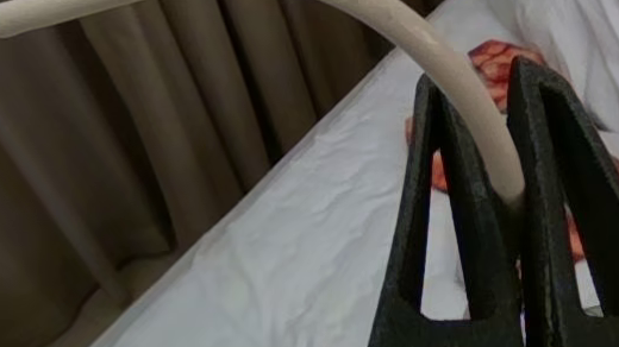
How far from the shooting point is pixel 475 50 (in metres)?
1.238

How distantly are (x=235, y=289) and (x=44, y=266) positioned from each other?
0.898 meters

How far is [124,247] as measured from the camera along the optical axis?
1.933 metres

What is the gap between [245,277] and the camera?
3.507 feet

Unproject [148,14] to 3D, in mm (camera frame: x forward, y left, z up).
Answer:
(1559, 311, 314)

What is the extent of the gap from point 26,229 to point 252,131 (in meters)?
0.516

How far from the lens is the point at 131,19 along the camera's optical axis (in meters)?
1.522

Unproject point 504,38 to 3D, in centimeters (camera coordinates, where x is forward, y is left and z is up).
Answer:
(125.0, -32.4, 22.6)

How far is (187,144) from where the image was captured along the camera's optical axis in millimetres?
1729

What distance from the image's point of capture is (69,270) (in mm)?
1866

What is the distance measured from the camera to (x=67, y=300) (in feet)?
6.193

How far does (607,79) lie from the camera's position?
991mm

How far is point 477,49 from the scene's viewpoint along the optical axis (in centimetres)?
123.3

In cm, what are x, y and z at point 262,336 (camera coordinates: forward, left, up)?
(98.6, 5.4, -19.9)

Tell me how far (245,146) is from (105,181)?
313 millimetres
